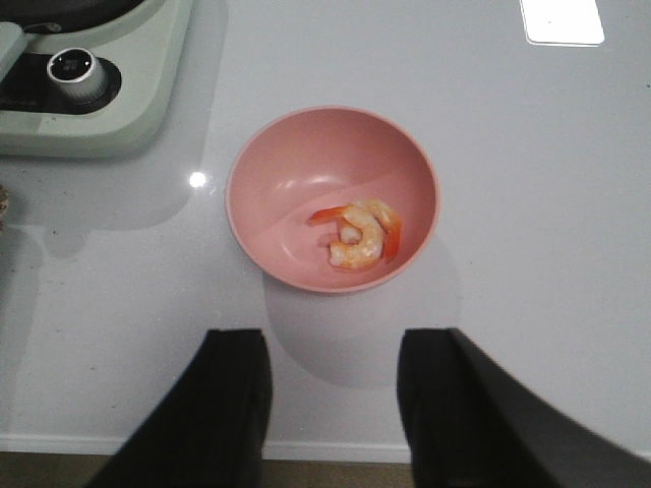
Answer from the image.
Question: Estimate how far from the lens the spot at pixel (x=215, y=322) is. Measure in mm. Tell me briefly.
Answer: Maybe 340 mm.

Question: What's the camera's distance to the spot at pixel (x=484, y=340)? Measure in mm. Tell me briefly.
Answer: The camera is 335 mm from the spot at pixel (x=484, y=340).

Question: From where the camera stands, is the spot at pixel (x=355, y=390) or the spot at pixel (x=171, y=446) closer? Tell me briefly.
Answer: It's the spot at pixel (x=171, y=446).

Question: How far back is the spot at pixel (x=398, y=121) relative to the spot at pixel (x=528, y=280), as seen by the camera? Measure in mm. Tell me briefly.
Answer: About 60 mm.

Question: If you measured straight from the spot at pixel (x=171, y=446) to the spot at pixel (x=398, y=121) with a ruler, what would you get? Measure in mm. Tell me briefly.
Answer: About 369 mm, straight-line.

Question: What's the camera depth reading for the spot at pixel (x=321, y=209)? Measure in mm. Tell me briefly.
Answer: The spot at pixel (x=321, y=209) sits about 367 mm away.

